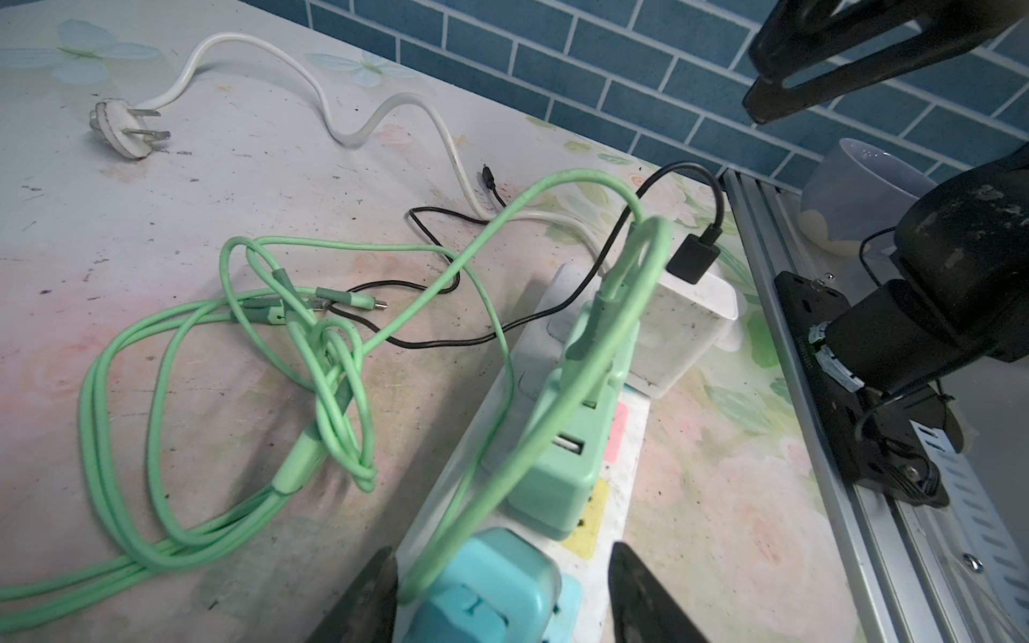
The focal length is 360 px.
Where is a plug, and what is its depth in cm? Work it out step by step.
Pixel: (119, 128)
Edge pixels: (114, 148), (140, 109)
Size in pixels = √((140 - 114)² + (148 - 109)²) = 47 px
Physical size ≈ 3.2 cm
Distance from the camera = focal length × physical size / size in pixels = 360 × 3.2 / 47 = 24.5 cm
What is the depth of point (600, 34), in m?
0.430
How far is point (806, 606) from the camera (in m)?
0.182
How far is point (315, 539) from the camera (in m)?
0.149
